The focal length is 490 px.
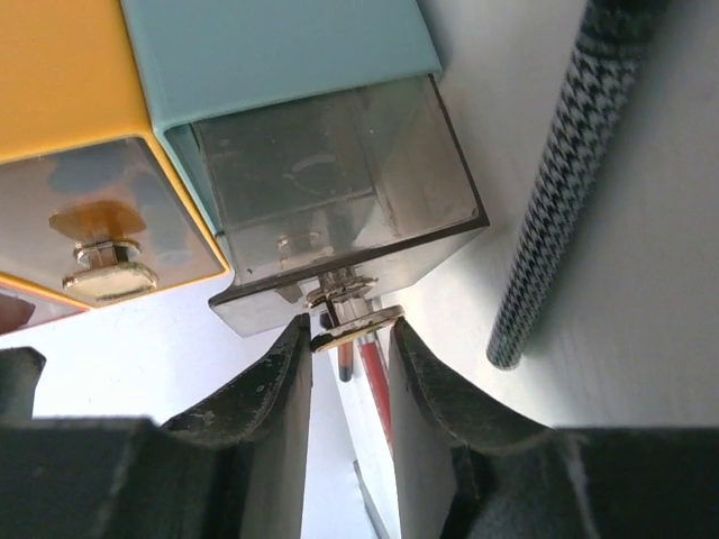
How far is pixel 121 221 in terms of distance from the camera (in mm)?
155

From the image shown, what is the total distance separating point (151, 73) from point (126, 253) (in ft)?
0.268

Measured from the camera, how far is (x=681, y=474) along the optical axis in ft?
0.104

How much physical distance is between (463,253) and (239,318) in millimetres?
68

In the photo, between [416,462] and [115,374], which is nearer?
[416,462]

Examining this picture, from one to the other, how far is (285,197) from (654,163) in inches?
2.93

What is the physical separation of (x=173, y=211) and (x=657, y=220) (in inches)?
5.42

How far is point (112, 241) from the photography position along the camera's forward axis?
0.539 feet

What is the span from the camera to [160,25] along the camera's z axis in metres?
0.109

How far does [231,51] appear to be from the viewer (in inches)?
4.33

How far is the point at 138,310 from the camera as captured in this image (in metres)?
0.698

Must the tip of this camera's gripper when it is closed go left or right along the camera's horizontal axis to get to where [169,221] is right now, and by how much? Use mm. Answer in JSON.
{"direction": "left", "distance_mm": 64}

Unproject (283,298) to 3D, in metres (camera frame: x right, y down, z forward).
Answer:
(-0.020, 0.007, 0.125)

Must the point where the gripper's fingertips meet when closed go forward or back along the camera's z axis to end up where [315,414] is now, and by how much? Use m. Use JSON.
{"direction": "forward", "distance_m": 0.618}

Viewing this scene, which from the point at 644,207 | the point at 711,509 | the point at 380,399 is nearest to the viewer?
the point at 711,509

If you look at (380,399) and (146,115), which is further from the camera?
(380,399)

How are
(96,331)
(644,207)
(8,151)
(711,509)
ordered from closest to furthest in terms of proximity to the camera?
(711,509)
(644,207)
(8,151)
(96,331)

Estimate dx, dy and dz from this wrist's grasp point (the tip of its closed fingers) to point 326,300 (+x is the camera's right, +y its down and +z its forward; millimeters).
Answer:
(-7, -9, -16)

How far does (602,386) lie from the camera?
0.097 metres

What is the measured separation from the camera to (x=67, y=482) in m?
0.031

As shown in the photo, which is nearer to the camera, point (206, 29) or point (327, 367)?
point (206, 29)

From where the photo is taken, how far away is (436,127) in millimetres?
120

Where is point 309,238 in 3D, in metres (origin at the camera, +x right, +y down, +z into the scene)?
(-0.012, -0.007, 0.114)

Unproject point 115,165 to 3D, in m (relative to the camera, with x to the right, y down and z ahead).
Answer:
(-0.061, -0.026, 0.120)

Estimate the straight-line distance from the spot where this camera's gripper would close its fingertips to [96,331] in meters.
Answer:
0.660

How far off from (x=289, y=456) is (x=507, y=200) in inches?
2.90

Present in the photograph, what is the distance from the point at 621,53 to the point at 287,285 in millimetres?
79
